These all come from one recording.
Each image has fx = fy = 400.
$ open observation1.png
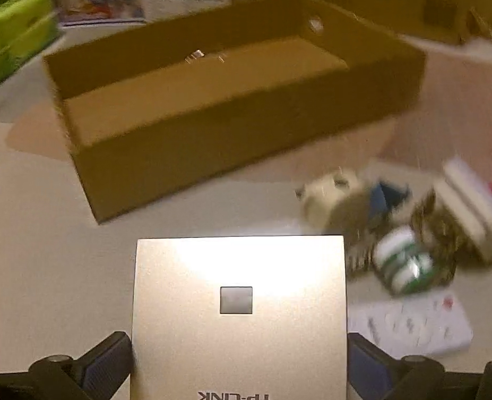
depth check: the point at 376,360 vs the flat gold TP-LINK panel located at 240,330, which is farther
The flat gold TP-LINK panel located at 240,330 is the more distant one.
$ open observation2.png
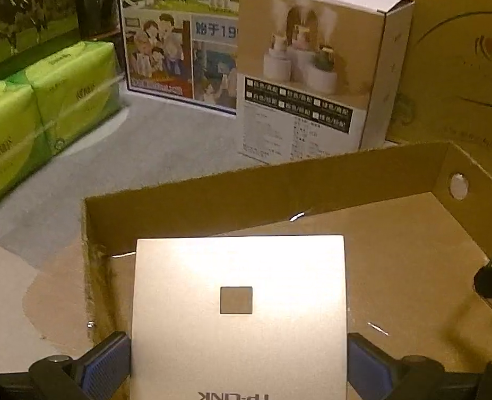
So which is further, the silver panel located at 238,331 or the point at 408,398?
The silver panel located at 238,331 is further.
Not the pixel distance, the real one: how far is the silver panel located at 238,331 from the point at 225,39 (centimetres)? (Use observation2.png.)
Best guess: 38.3 centimetres.
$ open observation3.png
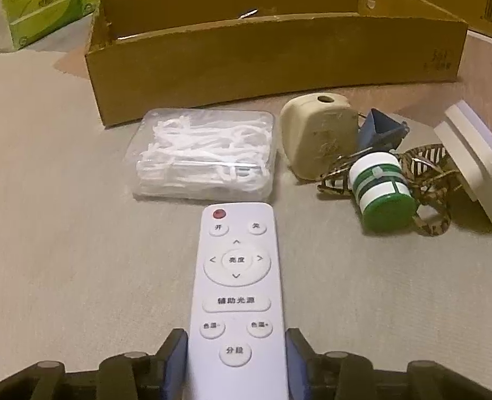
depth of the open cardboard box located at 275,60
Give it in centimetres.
Maybe 29.2 centimetres.
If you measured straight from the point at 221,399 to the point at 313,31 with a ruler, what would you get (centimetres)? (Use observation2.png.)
Best guess: 28.5 centimetres.
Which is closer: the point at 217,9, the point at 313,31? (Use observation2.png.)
The nearer one is the point at 313,31.
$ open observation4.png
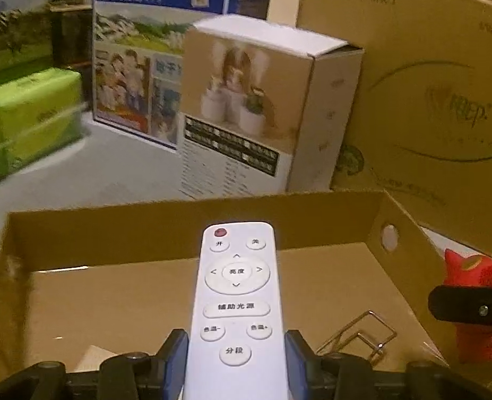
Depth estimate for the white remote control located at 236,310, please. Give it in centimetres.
Somewhere near 14.6 centimetres.
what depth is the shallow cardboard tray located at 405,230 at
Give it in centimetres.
Estimated at 33.9 centimetres.
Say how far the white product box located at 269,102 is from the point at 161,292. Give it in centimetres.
Around 18.0 centimetres, point to point.
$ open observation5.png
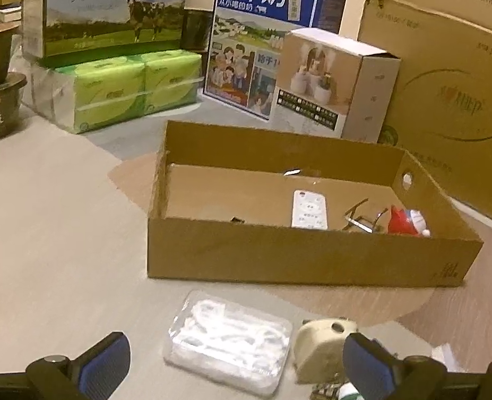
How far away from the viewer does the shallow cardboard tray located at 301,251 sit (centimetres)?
The depth is 33.6 centimetres.
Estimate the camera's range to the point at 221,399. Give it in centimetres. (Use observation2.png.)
It's 12.4 centimetres away.
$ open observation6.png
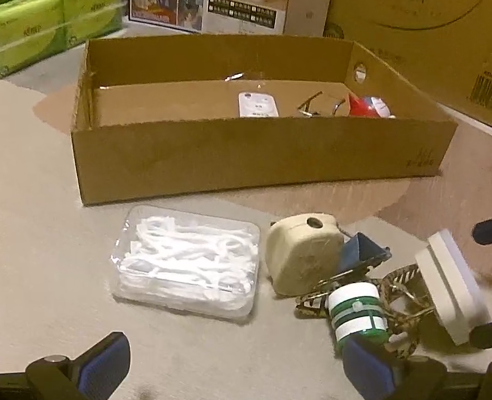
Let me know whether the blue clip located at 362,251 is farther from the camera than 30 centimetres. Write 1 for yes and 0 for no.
0
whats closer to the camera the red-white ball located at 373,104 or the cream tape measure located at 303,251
The cream tape measure is nearer the lens.
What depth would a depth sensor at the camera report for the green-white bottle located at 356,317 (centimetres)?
It's 20.3 centimetres away.
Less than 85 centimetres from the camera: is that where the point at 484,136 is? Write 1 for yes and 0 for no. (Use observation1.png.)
1
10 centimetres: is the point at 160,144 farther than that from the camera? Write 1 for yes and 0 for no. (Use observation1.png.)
1
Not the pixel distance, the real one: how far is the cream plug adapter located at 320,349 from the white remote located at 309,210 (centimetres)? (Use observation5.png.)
roughly 21.5 centimetres
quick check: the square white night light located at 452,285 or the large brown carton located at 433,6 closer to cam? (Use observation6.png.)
Pretty sure it's the square white night light.
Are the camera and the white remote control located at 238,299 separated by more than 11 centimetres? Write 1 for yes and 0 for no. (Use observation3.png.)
1
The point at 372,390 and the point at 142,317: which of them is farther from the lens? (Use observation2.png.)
The point at 142,317 is further.
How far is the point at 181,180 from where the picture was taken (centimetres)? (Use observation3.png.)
Roughly 22.2 centimetres from the viewpoint.
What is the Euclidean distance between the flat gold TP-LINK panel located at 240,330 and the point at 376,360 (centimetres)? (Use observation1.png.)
Estimated: 4.8 centimetres.
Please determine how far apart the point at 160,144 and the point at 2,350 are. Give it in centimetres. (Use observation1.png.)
Best guess: 17.0 centimetres.
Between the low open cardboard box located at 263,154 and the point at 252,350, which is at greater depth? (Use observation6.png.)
The low open cardboard box located at 263,154, I'd say.
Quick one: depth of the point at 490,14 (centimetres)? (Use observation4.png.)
Approximately 30.9 centimetres.
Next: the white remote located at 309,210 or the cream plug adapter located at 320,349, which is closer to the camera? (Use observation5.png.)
The cream plug adapter is closer to the camera.
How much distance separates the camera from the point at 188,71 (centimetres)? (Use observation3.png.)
It's about 28.0 centimetres away.
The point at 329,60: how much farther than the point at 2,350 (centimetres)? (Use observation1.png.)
I'd say 26.4 centimetres.
